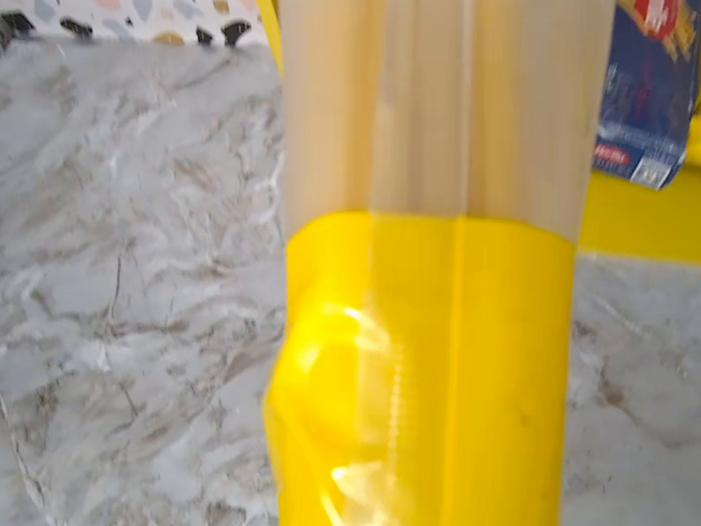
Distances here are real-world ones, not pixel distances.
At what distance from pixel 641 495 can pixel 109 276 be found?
0.528 meters

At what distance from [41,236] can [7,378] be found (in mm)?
159

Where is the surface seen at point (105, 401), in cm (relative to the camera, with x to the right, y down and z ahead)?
(-21.6, 11.7, 51.7)

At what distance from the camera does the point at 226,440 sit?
476mm

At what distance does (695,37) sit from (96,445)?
1.882ft

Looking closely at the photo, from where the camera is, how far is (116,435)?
0.498m

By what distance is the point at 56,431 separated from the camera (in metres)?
0.510

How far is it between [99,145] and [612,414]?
2.079 ft

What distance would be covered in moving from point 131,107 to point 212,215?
22.1cm

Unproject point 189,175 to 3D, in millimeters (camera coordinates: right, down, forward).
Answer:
(-178, -92, 655)

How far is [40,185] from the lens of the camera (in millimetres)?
686

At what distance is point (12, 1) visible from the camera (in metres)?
0.847

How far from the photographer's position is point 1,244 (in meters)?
0.646

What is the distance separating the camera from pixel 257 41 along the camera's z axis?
783 millimetres

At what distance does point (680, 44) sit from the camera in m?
0.385

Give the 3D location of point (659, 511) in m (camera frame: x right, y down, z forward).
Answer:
(0.232, 0.174, 0.385)

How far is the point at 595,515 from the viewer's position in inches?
15.46

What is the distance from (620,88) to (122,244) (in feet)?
1.643
